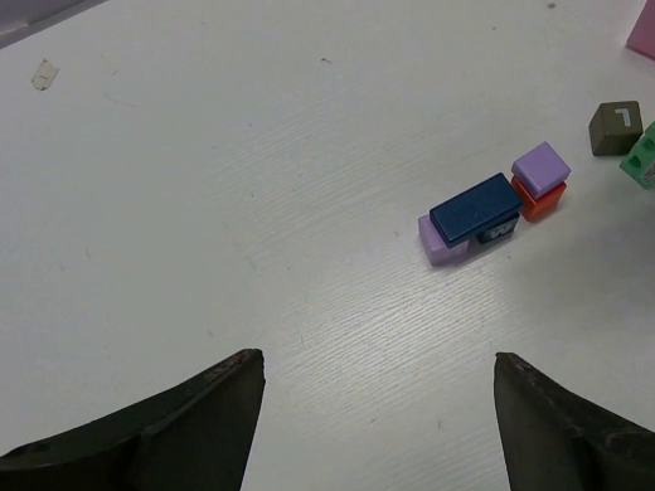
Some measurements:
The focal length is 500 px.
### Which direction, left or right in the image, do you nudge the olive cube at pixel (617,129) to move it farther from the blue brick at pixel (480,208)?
right

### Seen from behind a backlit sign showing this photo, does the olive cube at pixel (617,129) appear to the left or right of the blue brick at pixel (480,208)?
left

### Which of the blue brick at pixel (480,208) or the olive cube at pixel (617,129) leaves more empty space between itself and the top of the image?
the blue brick

